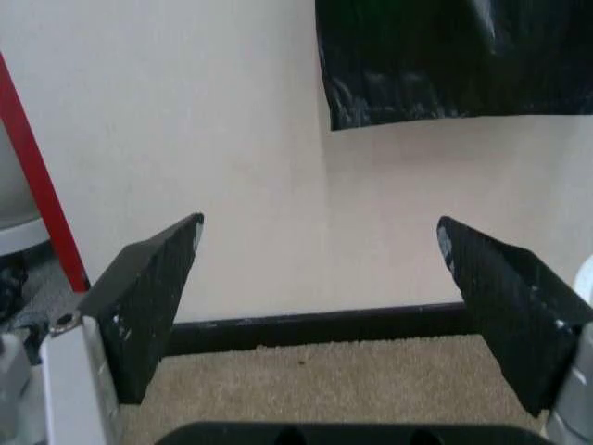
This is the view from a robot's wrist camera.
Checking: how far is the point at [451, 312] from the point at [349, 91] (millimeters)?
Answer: They're about 366 mm apart.
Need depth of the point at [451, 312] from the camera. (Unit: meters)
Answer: I'd estimate 0.516 m.
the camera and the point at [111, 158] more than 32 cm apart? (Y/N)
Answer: Y
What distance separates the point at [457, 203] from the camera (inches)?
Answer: Close to 17.3 in.
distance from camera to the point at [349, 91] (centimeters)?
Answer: 31.7 cm or so.
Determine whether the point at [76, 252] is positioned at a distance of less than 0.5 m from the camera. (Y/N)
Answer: N
